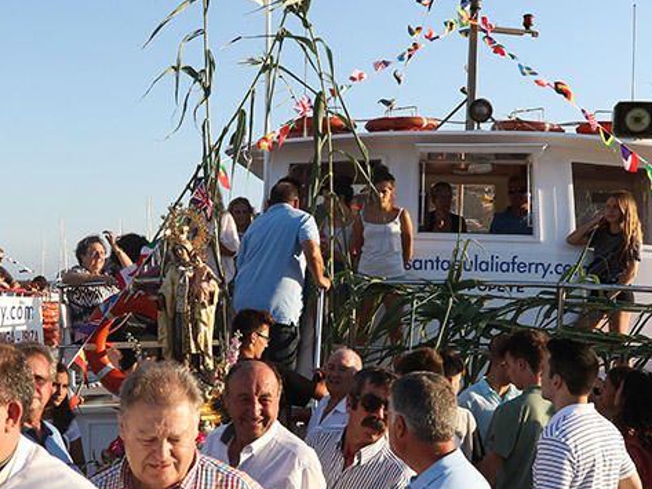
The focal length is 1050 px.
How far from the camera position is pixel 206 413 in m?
4.92

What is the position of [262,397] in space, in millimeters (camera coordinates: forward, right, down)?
(3590, -218, 526)

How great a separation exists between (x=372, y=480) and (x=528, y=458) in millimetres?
1019

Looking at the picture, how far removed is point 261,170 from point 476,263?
2622mm

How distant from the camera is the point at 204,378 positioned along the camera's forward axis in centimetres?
528

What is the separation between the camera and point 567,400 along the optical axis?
13.3ft

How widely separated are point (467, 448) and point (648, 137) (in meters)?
4.78

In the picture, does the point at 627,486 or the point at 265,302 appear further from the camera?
the point at 265,302

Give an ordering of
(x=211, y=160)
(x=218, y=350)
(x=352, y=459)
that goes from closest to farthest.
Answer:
(x=352, y=459), (x=211, y=160), (x=218, y=350)

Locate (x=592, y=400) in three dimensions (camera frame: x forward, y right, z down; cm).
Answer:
(584, 145, 85)

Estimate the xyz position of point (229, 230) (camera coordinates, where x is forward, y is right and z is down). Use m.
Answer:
(7.36, -0.68, -0.10)

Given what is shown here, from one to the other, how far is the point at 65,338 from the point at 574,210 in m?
4.40

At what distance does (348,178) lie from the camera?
9061mm

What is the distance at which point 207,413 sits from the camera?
4927mm

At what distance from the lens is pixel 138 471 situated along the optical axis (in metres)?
2.65

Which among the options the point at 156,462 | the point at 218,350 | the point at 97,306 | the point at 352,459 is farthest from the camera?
the point at 97,306

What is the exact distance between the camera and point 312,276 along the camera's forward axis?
6.33 m

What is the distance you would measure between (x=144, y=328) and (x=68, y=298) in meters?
2.81

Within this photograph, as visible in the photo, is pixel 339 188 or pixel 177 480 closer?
pixel 177 480

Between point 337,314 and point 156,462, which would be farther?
point 337,314

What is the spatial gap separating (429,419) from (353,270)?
4.17m

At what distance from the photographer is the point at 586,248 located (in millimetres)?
7635

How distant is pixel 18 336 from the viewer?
937 centimetres
